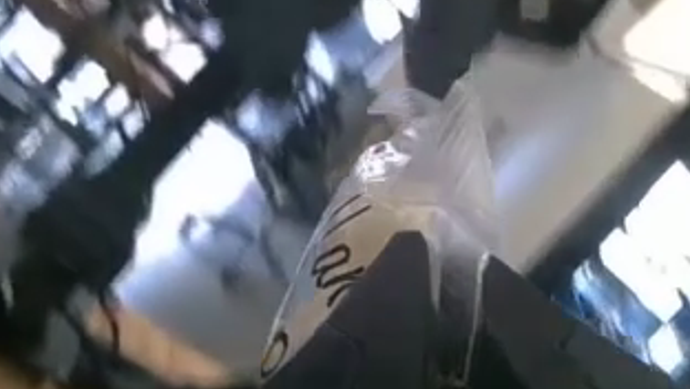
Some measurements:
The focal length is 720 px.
<question>Looking at this photo, what's the depth of the point at (361,261)? Use m. Answer in JSON.</question>
<answer>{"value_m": 0.12}</answer>
<question>Which is the far one, the point at (275,211) or the point at (25,38)? Answer in JSON.</question>
<answer>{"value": "point at (275,211)"}</answer>
<question>From where the camera stands, is the point at (246,3) or the point at (153,45) closer? Answer in JSON.</question>
<answer>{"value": "point at (246,3)"}</answer>
<question>Distance, the point at (275,211) to the point at (284,206)? Use m. Answer in JSON.</question>
<answer>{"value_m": 0.05}</answer>
